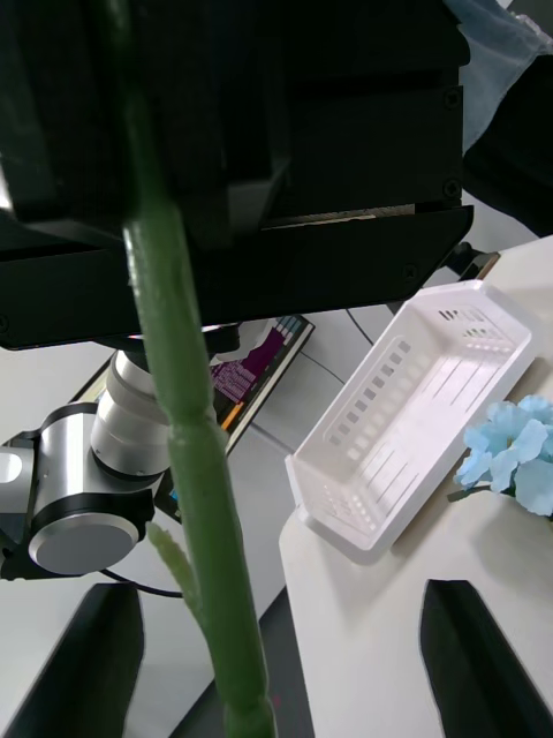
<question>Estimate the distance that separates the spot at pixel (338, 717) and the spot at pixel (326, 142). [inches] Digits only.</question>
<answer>21.8</answer>
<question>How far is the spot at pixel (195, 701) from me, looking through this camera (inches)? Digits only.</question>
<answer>102.2</answer>
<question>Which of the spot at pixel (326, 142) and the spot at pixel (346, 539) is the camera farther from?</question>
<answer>spot at pixel (346, 539)</answer>
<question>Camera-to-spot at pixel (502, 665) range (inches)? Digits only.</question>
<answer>3.4</answer>
